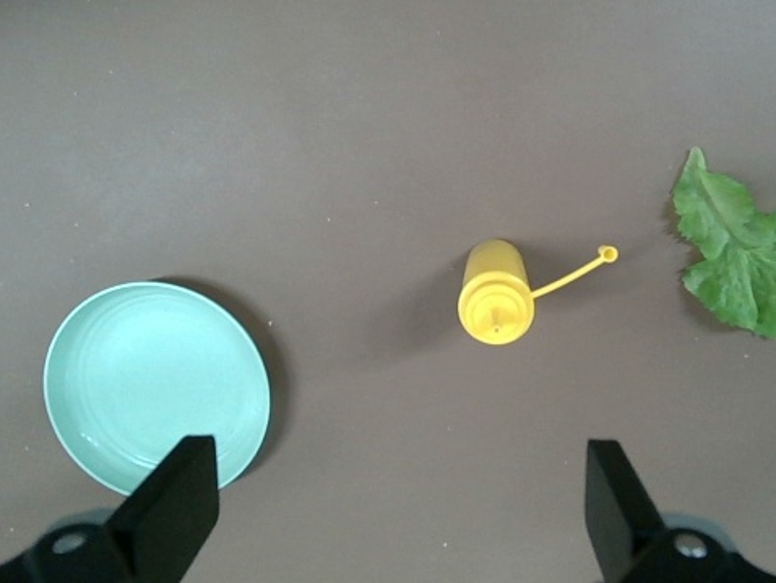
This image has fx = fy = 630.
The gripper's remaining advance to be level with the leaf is 34.4 cm.
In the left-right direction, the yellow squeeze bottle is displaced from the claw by 4.2 cm right.
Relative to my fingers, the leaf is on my right.
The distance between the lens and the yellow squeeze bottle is 38.1 cm.
